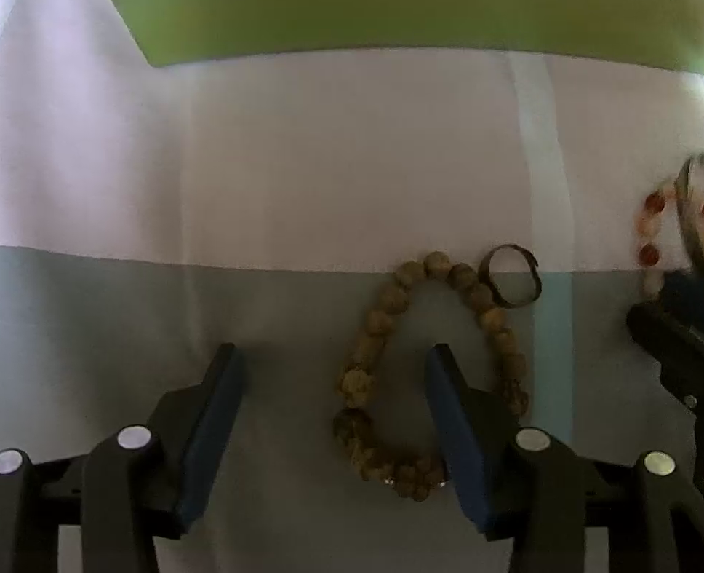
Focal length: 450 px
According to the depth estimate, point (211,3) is 95 millimeters from the camera.
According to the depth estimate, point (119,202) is 119 millimeters from the camera.
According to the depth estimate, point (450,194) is 130 millimeters from the camera.
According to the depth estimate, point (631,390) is 134 millimeters from the camera.
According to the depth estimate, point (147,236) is 120 millimeters from the camera.
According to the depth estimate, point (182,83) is 122 millimeters from the camera.
